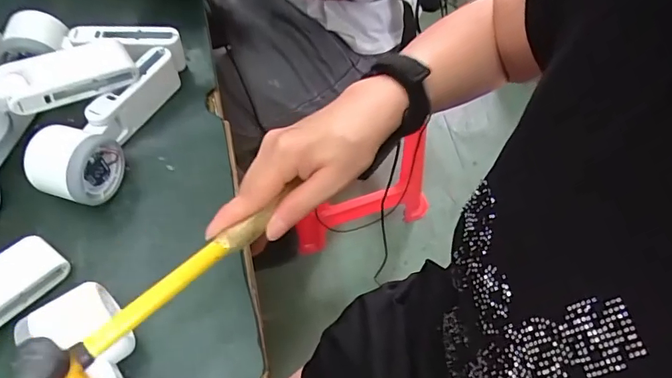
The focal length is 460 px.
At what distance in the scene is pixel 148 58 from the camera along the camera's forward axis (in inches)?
16.98

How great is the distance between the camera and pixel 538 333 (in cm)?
22.5

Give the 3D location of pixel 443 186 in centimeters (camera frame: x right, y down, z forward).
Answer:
(29.9, -0.7, 129.1)

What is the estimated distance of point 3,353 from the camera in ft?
1.06

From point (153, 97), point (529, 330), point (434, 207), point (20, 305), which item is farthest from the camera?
point (434, 207)

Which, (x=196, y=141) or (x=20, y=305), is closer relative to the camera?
(x=20, y=305)

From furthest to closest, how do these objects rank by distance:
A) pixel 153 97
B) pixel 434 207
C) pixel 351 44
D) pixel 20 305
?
1. pixel 434 207
2. pixel 351 44
3. pixel 153 97
4. pixel 20 305

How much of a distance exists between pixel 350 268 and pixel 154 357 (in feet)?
2.77

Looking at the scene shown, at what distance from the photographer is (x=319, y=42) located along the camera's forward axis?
68.0cm

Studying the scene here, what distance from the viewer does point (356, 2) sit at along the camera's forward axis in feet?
2.12

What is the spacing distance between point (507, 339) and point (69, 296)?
27.8 centimetres

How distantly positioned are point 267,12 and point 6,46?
0.41 metres

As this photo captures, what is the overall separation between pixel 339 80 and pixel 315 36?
7.2 cm

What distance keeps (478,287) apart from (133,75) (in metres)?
0.34

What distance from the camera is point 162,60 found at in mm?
433

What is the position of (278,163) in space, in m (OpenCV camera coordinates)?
(-0.037, -0.016, 0.297)

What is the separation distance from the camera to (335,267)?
1.14 meters

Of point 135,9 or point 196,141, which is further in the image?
point 135,9

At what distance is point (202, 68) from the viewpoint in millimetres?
474

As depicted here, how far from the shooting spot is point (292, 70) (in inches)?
26.87

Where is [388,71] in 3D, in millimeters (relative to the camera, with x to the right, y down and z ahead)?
(39, -88, 350)

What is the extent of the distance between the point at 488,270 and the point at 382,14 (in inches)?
20.53
